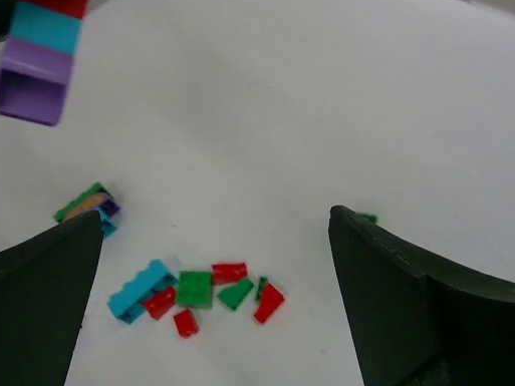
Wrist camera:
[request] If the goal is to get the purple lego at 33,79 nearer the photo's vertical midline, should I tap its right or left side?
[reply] Left.
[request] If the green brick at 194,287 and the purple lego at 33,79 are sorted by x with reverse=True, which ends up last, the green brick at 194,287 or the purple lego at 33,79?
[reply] The purple lego.
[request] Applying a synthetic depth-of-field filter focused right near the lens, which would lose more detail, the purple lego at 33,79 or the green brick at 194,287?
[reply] The green brick.
